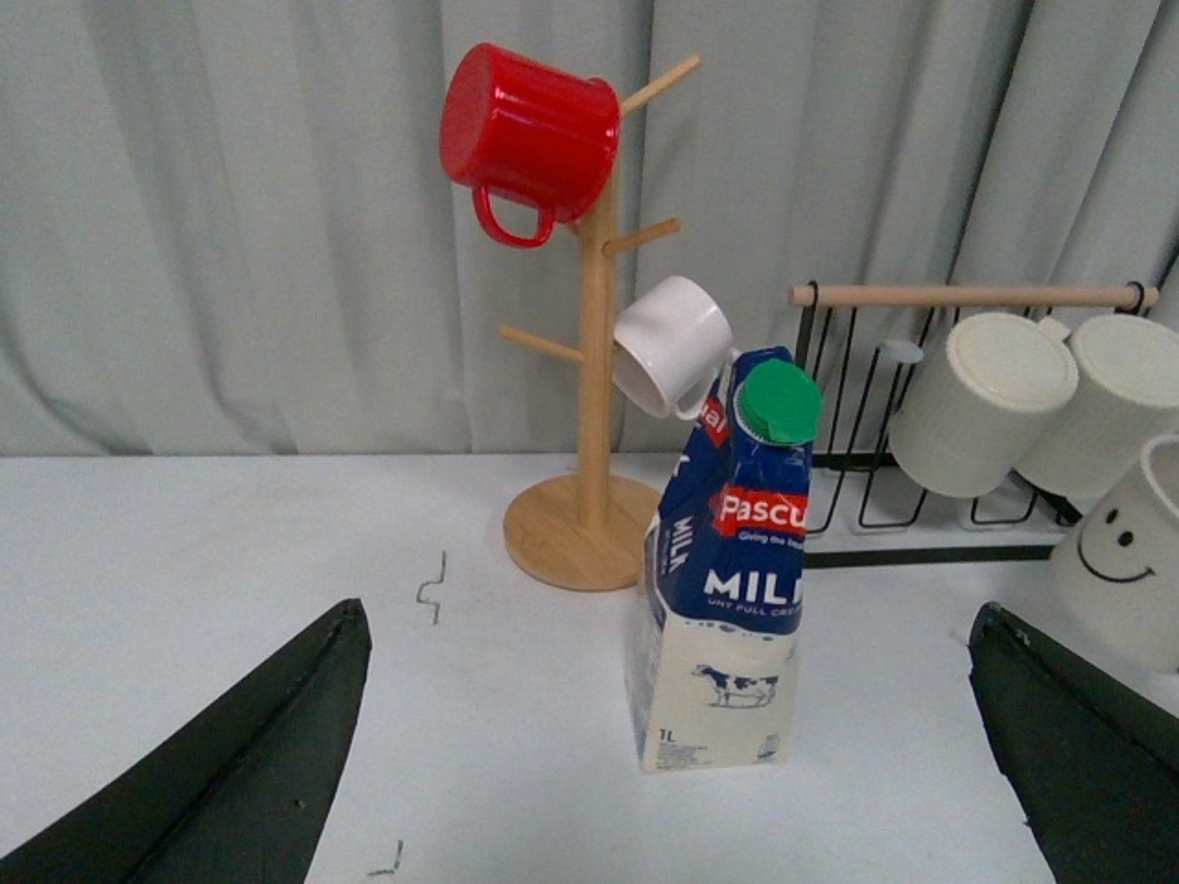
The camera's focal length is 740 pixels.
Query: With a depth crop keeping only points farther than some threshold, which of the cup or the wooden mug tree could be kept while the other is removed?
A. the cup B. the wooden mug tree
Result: B
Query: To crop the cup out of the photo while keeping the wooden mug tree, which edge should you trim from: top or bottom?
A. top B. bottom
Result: A
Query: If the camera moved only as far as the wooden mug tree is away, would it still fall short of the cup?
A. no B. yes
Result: A
